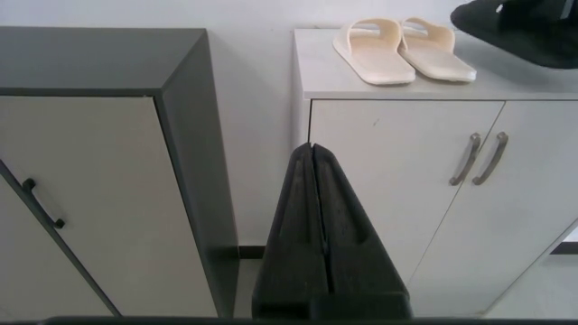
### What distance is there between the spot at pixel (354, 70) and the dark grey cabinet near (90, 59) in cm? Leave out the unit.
26.7

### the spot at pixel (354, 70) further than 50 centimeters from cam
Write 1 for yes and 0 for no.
0

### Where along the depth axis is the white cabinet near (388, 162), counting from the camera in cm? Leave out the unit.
30.5

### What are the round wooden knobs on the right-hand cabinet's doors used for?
They're curved grey handles, for opening the doors.

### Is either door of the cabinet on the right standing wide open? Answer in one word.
No

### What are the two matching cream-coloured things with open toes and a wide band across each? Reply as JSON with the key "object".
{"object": "slippers"}

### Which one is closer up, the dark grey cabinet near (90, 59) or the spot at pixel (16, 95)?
spot at pixel (16, 95)

